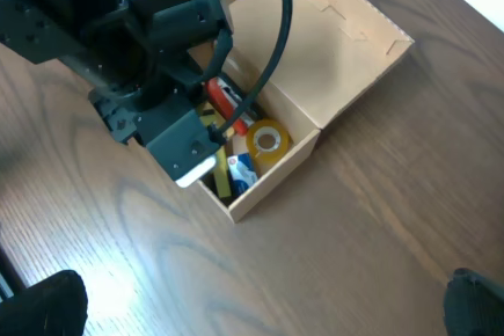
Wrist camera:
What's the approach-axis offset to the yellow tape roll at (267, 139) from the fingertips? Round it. About 0.40 metres
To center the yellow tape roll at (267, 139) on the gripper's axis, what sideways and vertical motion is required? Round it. 0.01 metres to the right / 0.11 metres down
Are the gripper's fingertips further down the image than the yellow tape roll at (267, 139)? Yes
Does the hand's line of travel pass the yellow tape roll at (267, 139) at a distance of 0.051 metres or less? No
